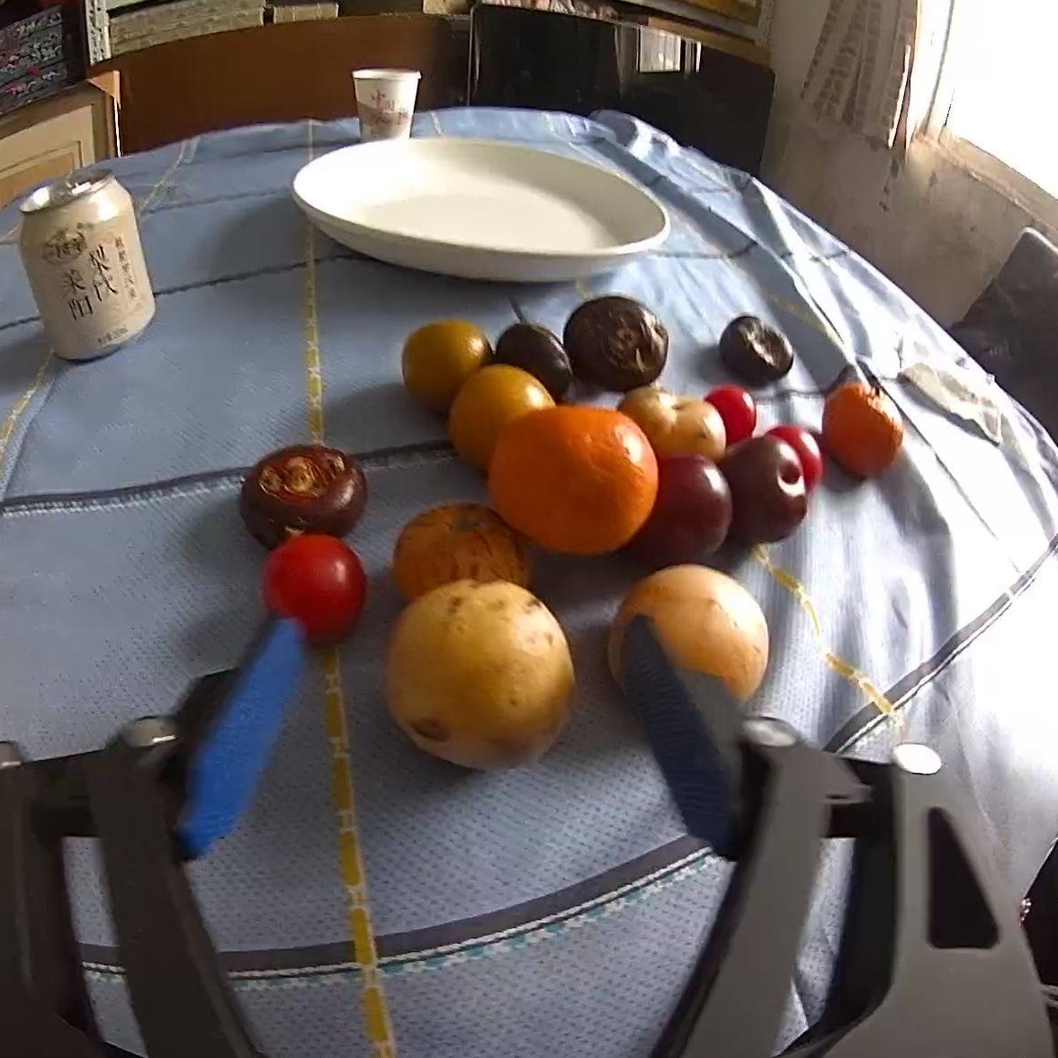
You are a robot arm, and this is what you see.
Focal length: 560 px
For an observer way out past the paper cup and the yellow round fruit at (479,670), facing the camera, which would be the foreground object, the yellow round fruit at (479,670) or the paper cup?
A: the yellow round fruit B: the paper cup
B
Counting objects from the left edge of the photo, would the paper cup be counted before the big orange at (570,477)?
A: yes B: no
A
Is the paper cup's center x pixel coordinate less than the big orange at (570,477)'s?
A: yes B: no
A
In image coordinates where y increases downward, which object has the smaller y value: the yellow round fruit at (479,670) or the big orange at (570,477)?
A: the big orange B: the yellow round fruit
A
